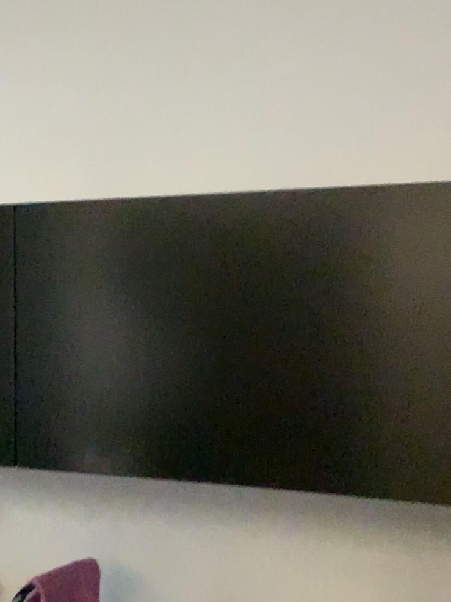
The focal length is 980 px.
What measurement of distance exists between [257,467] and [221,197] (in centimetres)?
41

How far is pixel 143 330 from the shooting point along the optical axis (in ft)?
5.08

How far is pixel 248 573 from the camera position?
1.87m

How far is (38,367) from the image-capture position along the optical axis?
163 cm

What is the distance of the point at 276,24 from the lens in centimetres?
181

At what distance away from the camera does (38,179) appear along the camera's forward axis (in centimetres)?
201

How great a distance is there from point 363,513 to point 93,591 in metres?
0.54

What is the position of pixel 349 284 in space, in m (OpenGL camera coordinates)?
(0.18, 0.02, -1.41)

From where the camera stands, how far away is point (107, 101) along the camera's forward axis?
1.96 meters

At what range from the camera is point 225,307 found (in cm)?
149

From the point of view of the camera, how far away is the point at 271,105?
5.97ft

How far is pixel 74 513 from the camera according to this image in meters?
2.03

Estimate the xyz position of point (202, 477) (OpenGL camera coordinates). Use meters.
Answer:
(-0.04, -0.27, -1.53)

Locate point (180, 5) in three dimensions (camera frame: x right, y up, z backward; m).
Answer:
(-0.09, 0.58, -1.89)
